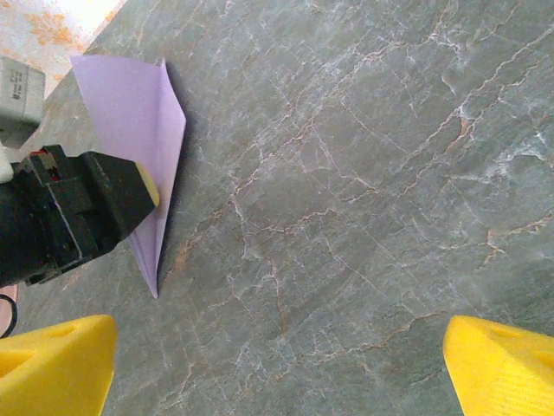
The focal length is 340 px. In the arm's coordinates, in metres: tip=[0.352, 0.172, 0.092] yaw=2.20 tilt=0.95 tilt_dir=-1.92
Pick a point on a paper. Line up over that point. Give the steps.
Paper: pixel (135, 112)
Spot straight below the gripper: (385, 321)
Gap right in the image ≈ -0.192 m
Gap up in the image ≈ 0.164 m
Image right, in the arm's axes = (cos(yaw), sin(yaw)) = (cos(2.20), sin(2.20)) = (-0.589, 0.808)
Image up, in the arm's axes = (-sin(yaw), cos(yaw)) = (-0.808, -0.589)
Move = gap right · image right + gap up · image up = -0.192 · (-0.589, 0.808) + 0.164 · (-0.808, -0.589) = (-0.019, -0.252) m
Goal = tip + move = (0.352, 0.172) + (-0.019, -0.252) = (0.333, -0.080) m
Length of the move = √((-0.019)² + (-0.252)²) = 0.253 m
Already lined up (within 0.02 m)? 0.253 ≥ 0.02, so no
